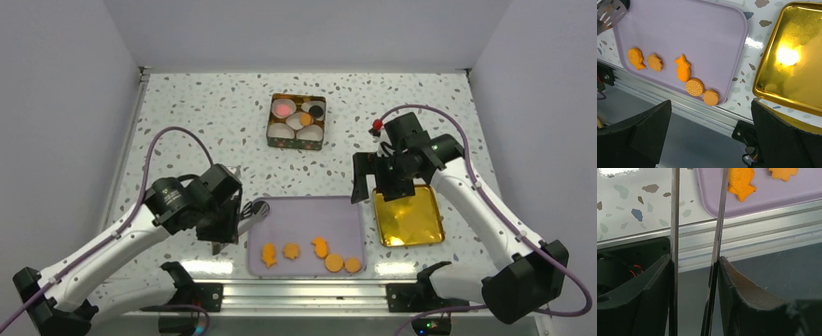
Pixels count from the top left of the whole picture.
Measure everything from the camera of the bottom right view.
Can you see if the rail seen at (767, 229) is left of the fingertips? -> no
